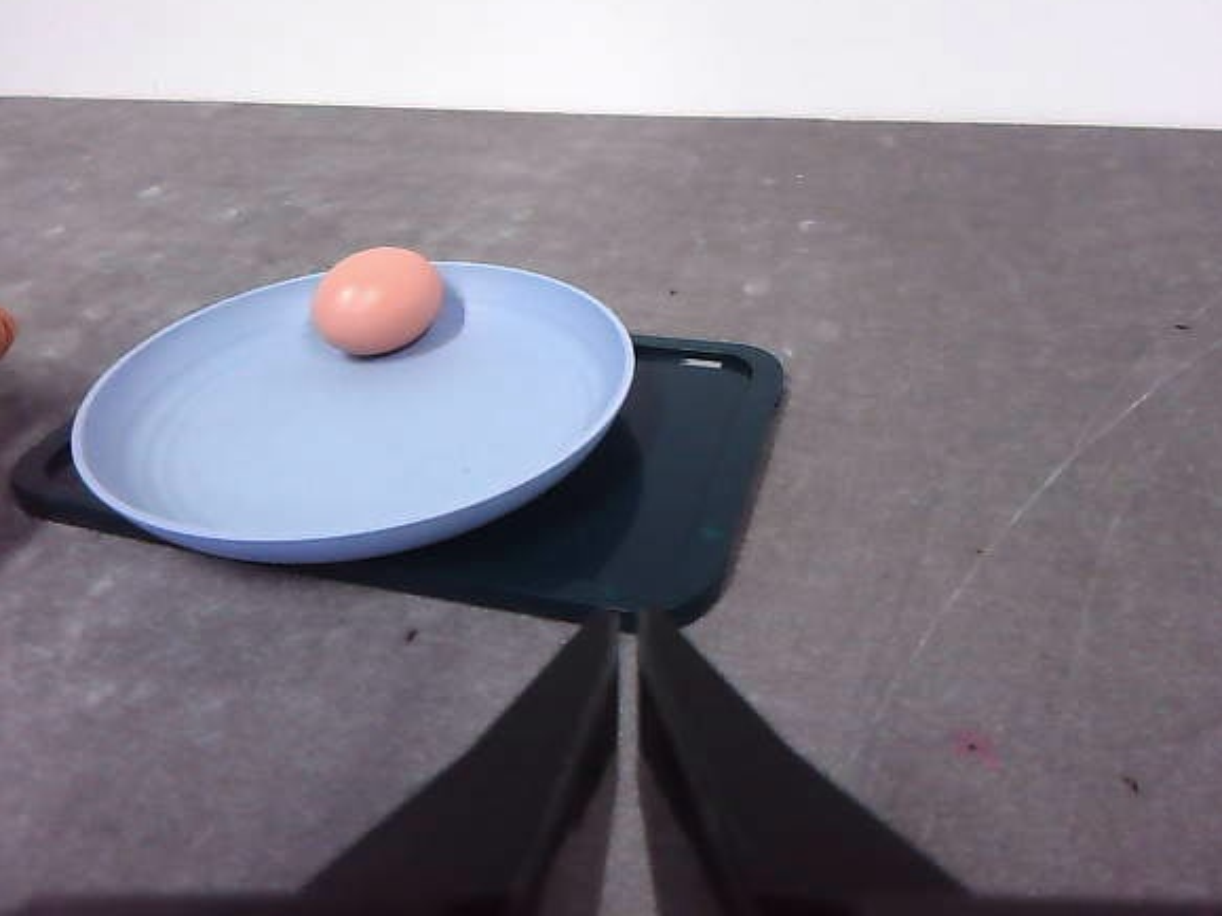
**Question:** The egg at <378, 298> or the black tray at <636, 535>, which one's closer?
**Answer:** I'd say the black tray.

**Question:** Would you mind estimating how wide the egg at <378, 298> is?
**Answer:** That'd be about 5.4 cm.

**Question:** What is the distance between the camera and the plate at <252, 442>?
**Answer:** It's roughly 35.8 cm from the lens.

